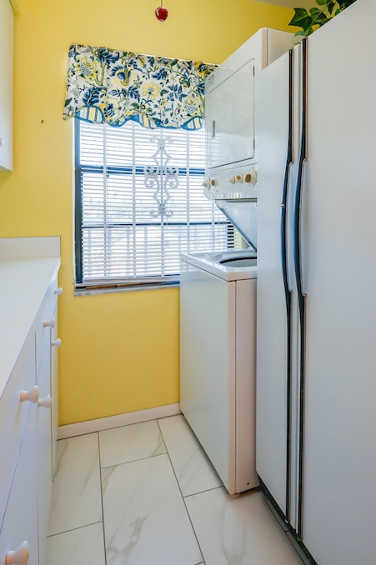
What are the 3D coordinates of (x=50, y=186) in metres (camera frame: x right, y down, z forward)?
(-0.78, -0.55, 1.94)

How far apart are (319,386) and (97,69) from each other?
1.94 meters

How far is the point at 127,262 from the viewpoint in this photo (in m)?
2.18

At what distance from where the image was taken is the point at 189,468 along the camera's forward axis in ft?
6.02

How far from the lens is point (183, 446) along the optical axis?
201 cm

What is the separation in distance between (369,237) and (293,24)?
1020mm

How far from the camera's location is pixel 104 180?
208cm

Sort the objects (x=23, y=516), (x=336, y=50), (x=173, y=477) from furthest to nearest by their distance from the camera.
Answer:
1. (x=173, y=477)
2. (x=336, y=50)
3. (x=23, y=516)

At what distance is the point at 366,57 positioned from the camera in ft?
2.96

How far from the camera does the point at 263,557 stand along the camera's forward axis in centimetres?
136

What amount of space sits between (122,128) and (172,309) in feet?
3.84

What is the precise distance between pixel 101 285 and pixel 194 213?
30.5 inches

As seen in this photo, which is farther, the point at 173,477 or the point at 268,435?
the point at 173,477

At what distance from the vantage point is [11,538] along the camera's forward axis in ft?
2.19

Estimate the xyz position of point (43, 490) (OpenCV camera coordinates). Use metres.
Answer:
(-0.49, 0.71, 1.21)

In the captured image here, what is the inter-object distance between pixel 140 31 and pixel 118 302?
63.6 inches

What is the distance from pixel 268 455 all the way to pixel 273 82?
5.04ft

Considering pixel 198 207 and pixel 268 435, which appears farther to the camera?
pixel 198 207

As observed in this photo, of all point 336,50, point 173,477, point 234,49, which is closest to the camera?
point 336,50

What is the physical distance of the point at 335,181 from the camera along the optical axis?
3.42ft

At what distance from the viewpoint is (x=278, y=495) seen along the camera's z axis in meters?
1.44

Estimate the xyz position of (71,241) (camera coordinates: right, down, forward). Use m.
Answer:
(-0.68, -0.24, 2.01)

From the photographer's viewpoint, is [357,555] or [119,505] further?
[119,505]
